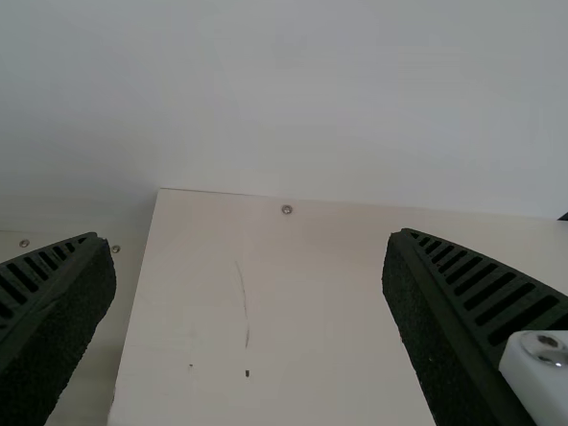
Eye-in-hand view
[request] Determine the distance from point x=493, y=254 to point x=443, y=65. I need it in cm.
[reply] I'd say 28.7cm.
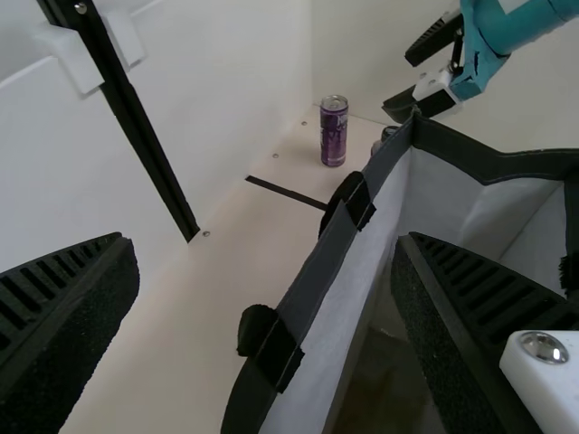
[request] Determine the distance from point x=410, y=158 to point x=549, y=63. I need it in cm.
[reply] I'd say 54.5cm.
